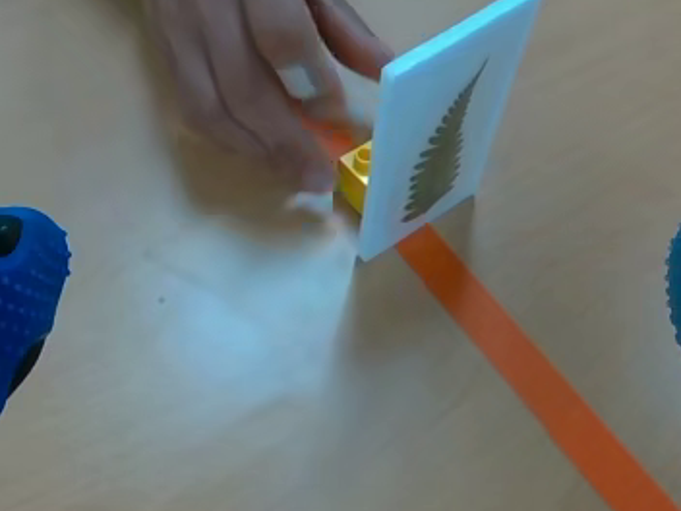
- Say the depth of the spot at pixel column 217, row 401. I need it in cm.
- 26.9 cm
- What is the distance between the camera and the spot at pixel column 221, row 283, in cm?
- 28.9 cm
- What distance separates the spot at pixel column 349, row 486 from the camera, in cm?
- 26.1 cm
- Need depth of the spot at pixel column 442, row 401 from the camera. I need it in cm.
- 27.8 cm
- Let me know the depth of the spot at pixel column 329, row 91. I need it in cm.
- 30.3 cm
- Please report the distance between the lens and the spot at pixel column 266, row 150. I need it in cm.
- 30.7 cm
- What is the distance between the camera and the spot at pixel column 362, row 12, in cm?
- 36.3 cm
